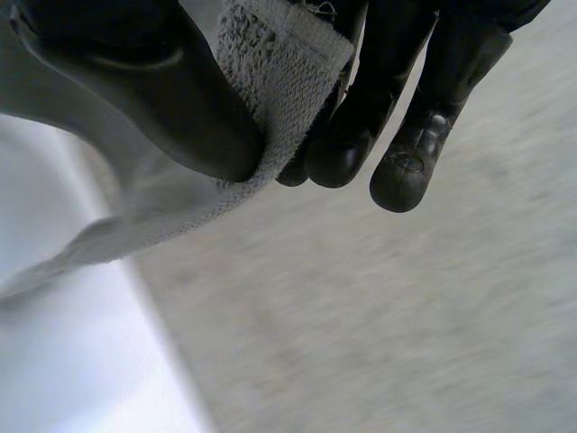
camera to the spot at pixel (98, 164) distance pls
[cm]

Depth: 60.6 centimetres.

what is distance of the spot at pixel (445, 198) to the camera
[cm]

Roughly 52.1 centimetres from the viewpoint.

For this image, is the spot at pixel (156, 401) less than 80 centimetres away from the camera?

yes

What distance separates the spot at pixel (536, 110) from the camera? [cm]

I'd say 51.3 centimetres.

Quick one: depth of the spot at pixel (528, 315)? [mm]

The depth is 496 millimetres.

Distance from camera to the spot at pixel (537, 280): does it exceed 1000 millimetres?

no

